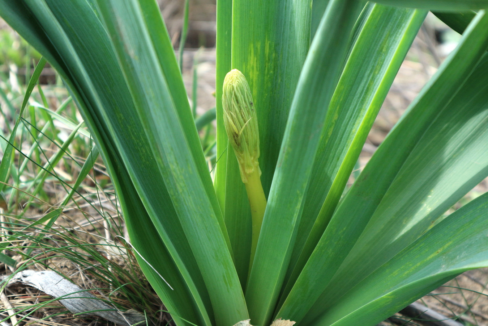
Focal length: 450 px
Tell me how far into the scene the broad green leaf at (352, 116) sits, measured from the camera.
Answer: approx. 32.1 centimetres
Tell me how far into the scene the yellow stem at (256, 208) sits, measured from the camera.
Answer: approx. 31.6 centimetres
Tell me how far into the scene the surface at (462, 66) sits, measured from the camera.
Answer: approx. 26.5 centimetres
